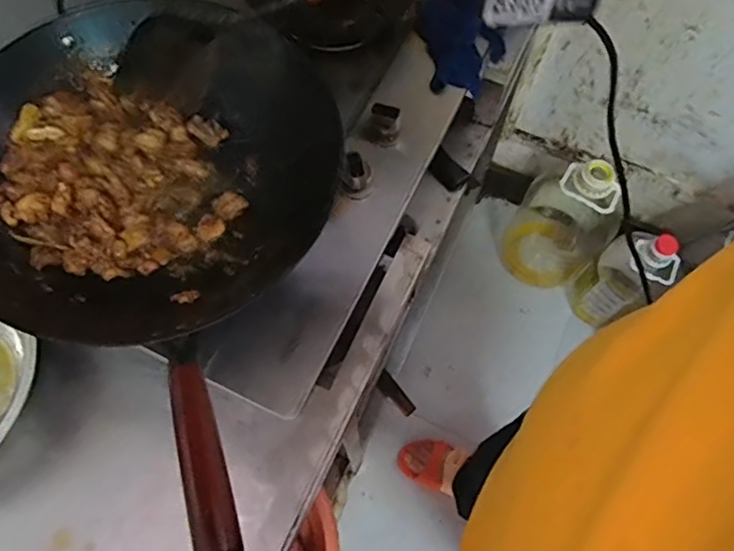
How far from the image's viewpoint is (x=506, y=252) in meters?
1.54

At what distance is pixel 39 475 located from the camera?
64.6 centimetres

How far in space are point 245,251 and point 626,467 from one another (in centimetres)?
50.3

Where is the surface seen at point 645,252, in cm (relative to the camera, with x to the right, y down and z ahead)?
(57.9, -4.7, 121.3)

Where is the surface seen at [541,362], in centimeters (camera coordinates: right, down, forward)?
(43.6, 21.7, 146.1)

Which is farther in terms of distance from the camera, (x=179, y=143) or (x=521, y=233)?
(x=521, y=233)

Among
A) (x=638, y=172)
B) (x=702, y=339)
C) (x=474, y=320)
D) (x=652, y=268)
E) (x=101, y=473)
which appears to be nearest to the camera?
(x=702, y=339)

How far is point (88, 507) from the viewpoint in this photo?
2.100 feet

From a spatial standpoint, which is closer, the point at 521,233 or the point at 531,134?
the point at 531,134

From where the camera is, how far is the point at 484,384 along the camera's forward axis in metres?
1.45

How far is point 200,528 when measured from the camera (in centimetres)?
41.6

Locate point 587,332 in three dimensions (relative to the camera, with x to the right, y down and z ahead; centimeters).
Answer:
(55.9, 14.4, 148.3)

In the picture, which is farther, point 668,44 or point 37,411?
point 668,44

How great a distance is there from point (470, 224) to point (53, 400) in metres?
1.14

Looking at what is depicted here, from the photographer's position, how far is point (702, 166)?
1237mm

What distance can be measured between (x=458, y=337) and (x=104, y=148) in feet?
3.30

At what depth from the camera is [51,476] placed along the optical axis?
0.65 meters

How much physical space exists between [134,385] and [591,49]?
0.99 m

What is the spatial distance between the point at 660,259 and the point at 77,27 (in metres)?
1.11

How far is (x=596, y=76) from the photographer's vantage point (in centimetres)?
116.0

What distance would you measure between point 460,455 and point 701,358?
1.10 meters

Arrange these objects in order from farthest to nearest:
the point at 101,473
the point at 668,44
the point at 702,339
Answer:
the point at 668,44 > the point at 101,473 > the point at 702,339

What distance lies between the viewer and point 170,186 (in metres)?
0.70
